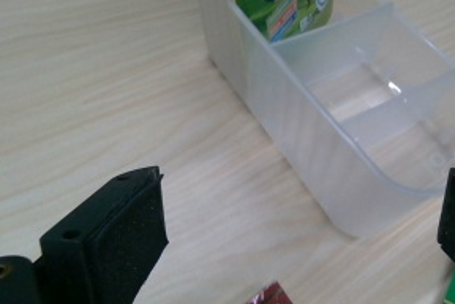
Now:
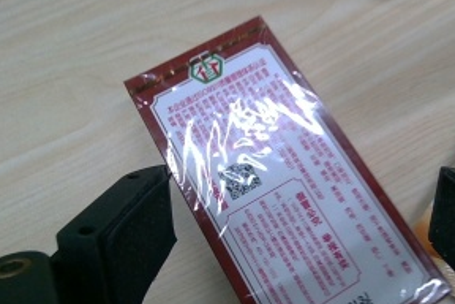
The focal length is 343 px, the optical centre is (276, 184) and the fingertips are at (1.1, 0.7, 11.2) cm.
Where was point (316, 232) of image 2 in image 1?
out of view
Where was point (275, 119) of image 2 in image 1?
out of view
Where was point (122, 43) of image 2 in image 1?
[166, 285]
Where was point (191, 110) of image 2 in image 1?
out of view
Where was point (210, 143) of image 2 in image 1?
out of view
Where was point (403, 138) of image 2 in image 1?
out of view
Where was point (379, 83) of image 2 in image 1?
out of view
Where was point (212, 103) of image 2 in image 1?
out of view
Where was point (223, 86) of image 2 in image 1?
out of view
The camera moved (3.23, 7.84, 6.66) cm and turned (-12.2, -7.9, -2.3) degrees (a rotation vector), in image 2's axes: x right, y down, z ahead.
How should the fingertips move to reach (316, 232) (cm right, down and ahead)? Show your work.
Match in image 1: out of view, so can't triangulate
Depth by eye: about 10.9 cm
Right of the camera = (x - centre x) * depth / focal length = (316 - 276) * 10.9 / 343 = 1.3 cm
Down from the camera = (y - centre y) * depth / focal length = (232 - 184) * 10.9 / 343 = 1.5 cm
From the fingertips = (right, down, depth) - fingertips = (1.3, 1.5, 10.9) - (1.1, 0.7, 11.2) = (0.2, 0.8, -0.3) cm
If I closed now, would that point be between the fingertips? yes
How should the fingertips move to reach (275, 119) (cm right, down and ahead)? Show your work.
Match in image 1: out of view, so can't triangulate
Depth by eye: about 12.0 cm
Right of the camera = (x - centre x) * depth / focal length = (275 - 276) * 12.0 / 343 = 0.0 cm
Down from the camera = (y - centre y) * depth / focal length = (119 - 184) * 12.0 / 343 = -2.3 cm
From the fingertips = (right, down, depth) - fingertips = (0.0, -2.3, 12.0) - (1.1, 0.7, 11.2) = (-1.1, -3.0, 0.8) cm
If I closed now, would that point be between the fingertips? no
